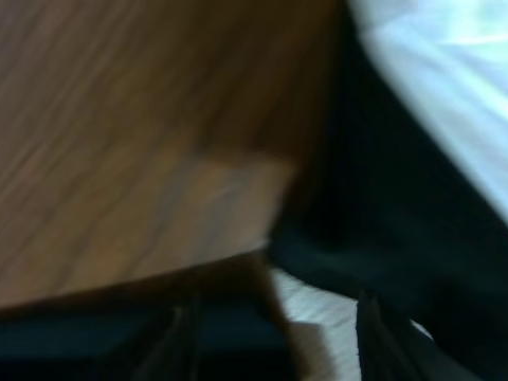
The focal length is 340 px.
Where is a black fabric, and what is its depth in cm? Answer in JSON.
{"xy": [399, 234], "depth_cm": 13.0}
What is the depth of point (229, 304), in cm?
15.4
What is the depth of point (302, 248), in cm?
14.0
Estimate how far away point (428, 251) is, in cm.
12.9
